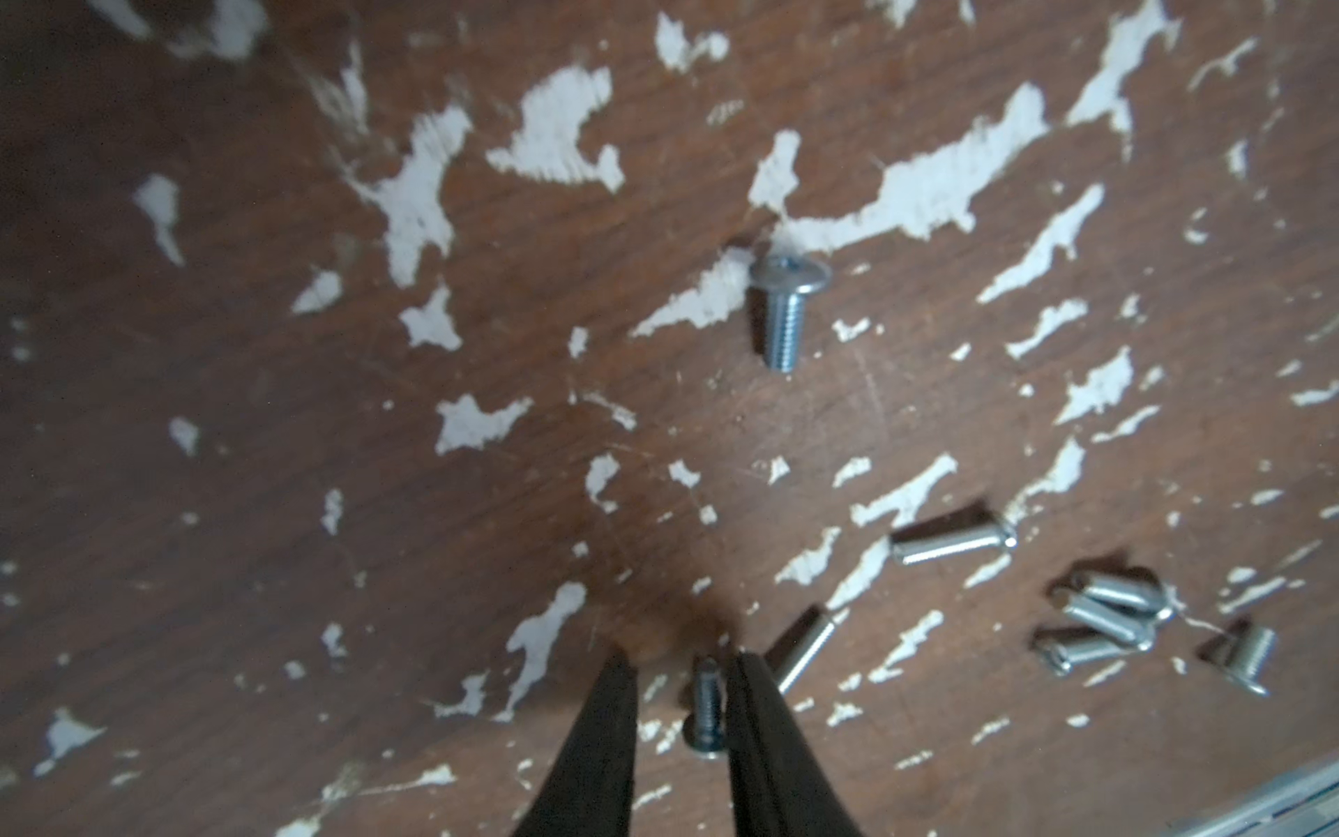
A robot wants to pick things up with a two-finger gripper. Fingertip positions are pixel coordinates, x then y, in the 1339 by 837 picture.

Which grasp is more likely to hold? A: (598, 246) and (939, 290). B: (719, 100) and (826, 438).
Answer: A

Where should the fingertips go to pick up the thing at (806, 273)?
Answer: [[587, 234], [932, 348]]

